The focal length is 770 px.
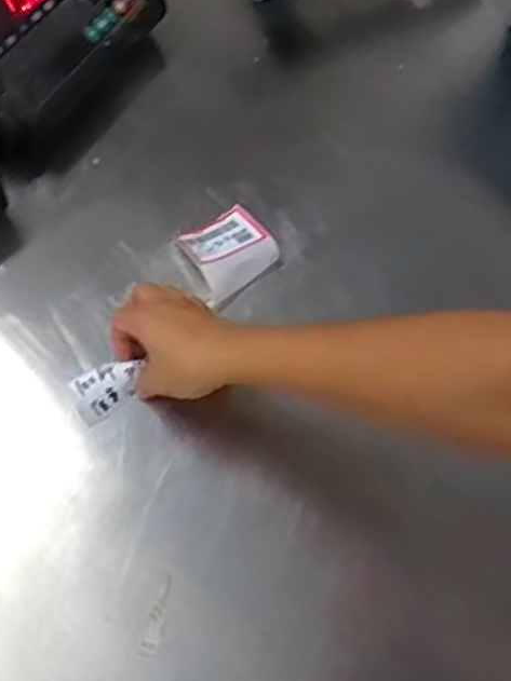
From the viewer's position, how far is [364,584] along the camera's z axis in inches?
22.96

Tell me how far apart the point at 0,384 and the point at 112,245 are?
0.506ft

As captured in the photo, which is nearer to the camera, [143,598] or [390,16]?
[143,598]

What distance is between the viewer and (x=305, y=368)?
18.49 inches

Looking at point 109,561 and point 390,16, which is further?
point 390,16

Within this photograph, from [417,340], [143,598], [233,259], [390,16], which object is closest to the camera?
[417,340]

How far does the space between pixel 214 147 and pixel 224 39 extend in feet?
1.080

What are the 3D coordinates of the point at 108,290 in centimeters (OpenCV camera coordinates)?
(-12.6, -4.4, 64.7)

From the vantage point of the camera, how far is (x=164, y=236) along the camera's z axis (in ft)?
2.199

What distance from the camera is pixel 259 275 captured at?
25.73 inches

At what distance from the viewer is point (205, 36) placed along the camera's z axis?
954 millimetres

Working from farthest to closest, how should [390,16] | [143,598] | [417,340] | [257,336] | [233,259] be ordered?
[390,16] > [233,259] > [143,598] > [257,336] > [417,340]

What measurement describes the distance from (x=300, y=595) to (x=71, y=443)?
7.84 inches

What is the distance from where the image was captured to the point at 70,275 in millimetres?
650

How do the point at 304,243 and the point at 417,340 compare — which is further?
the point at 304,243

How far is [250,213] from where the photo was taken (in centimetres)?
69.8

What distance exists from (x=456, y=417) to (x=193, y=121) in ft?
1.515

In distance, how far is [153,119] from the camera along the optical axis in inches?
29.03

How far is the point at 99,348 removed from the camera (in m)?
0.615

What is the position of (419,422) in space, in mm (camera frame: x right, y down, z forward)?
(92, 44, 442)

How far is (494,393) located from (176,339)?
22.1 centimetres

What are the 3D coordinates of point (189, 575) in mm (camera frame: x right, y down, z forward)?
(-47, 164, 563)

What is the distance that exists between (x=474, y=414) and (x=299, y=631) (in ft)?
0.764
